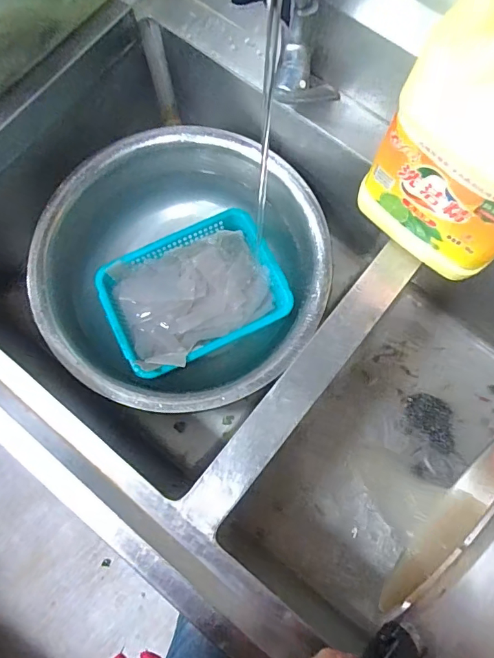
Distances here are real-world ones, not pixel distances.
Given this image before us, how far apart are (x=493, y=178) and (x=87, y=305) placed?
0.650 m

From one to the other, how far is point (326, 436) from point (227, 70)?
619 mm

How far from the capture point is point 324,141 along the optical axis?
0.672 metres

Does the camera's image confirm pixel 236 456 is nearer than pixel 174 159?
Yes

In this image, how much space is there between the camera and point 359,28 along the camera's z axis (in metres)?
0.570

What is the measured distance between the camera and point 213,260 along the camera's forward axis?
79.6cm

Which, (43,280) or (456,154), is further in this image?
(43,280)

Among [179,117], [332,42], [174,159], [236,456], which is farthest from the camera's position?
[179,117]

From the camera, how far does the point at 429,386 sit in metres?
0.828

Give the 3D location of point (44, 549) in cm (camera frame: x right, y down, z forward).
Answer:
(-57.8, 62.9, 127.3)

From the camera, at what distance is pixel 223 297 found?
2.587ft

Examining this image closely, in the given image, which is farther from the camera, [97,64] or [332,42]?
[97,64]

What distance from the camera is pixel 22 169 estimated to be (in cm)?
69.8

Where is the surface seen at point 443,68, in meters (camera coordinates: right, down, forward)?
(0.172, -0.229, 0.392)

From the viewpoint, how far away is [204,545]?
1.680 ft

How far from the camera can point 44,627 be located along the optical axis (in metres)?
1.227

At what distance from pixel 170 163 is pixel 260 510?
616 mm

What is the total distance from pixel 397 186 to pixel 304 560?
23.45 inches

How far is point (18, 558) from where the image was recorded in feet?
4.231

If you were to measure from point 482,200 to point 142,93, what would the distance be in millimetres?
639

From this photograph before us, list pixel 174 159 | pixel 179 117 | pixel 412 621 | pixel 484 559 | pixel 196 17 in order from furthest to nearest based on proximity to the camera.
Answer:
pixel 179 117 → pixel 174 159 → pixel 196 17 → pixel 412 621 → pixel 484 559

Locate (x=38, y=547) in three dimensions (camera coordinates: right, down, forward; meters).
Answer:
(-0.597, 0.626, 1.278)

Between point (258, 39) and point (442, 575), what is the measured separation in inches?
29.07
